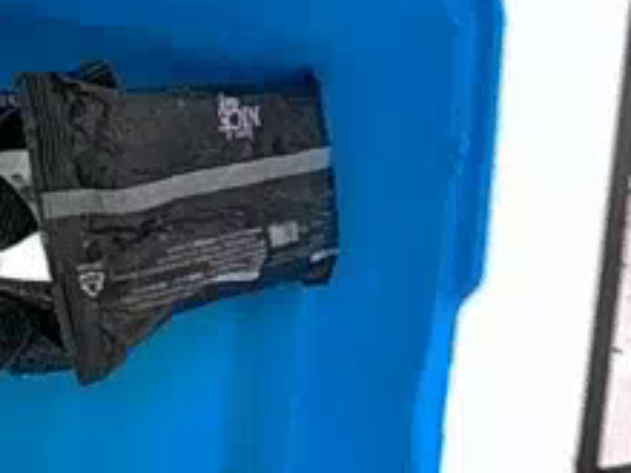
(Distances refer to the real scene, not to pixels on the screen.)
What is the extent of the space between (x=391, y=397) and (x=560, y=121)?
0.207m

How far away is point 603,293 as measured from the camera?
168.0 cm

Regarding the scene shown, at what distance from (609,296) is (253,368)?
5.309ft

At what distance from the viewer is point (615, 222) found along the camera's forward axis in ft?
5.549

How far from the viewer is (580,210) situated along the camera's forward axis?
1.254ft

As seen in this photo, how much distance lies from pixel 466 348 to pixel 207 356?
0.146 meters

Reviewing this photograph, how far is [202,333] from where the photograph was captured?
0.259 m

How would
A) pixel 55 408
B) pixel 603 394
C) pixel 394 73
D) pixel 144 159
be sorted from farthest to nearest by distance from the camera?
1. pixel 603 394
2. pixel 394 73
3. pixel 55 408
4. pixel 144 159

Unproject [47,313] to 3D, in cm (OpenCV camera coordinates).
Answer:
(-8.2, 2.4, 18.0)

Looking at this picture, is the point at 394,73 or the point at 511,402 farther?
the point at 511,402

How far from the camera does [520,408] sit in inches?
14.24

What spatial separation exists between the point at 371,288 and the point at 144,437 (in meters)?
0.112

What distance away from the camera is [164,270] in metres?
0.203

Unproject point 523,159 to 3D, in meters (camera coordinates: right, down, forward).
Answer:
(0.110, -0.041, 0.355)

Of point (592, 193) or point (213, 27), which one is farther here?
point (592, 193)

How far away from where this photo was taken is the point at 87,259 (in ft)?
0.600

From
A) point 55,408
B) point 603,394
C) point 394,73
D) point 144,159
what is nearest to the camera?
point 144,159

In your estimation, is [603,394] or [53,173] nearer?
[53,173]

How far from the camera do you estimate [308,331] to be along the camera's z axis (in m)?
0.279

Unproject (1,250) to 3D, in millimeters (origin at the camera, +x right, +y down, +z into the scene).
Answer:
(-89, 4, 165)

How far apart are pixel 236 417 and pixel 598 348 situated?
1.613m

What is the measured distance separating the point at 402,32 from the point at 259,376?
0.154m

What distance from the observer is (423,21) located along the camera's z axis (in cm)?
23.3
